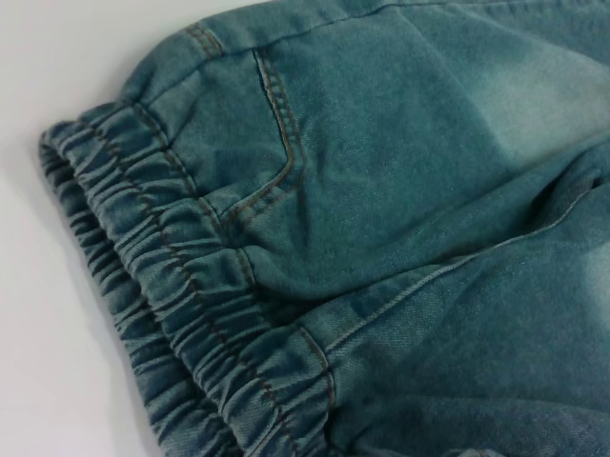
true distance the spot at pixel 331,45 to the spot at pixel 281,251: 139 mm
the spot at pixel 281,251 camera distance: 234 mm
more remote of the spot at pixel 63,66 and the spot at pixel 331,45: The spot at pixel 331,45
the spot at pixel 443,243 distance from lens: 277 mm
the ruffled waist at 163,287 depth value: 208 mm
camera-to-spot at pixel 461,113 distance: 348 mm
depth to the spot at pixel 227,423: 198 mm
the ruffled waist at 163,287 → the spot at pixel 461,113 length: 222 mm
